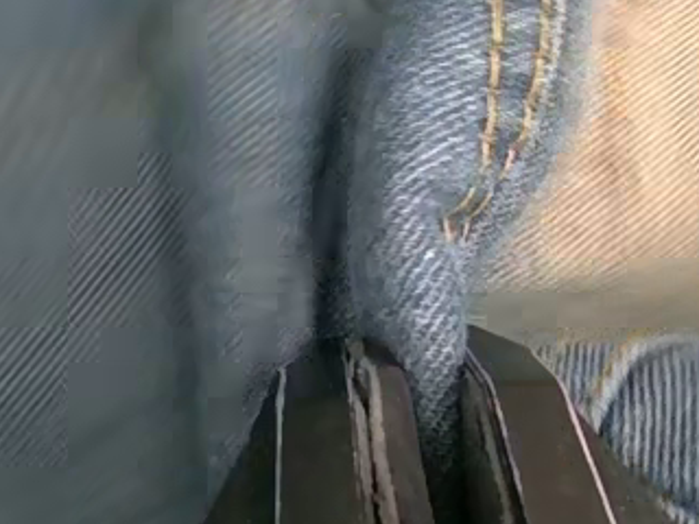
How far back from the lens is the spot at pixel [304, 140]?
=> Maybe 9.8 cm.
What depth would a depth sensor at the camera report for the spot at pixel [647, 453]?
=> It's about 8.6 cm away.
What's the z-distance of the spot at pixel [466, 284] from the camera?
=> Roughly 9.2 cm.
